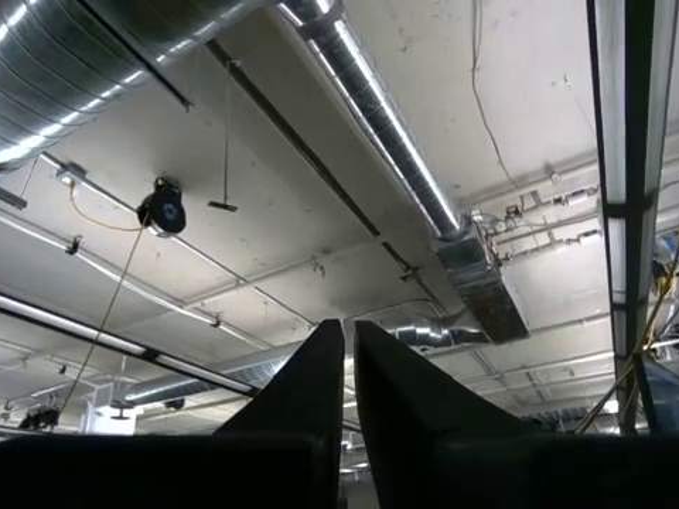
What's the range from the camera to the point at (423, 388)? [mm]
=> 72 millimetres
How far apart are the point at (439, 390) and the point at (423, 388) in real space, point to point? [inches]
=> 0.1 inches
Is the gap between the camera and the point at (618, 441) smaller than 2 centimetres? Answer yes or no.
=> no
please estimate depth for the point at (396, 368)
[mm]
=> 80 millimetres
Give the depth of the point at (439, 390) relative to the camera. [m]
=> 0.071 metres
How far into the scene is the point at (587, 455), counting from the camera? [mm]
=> 38 millimetres
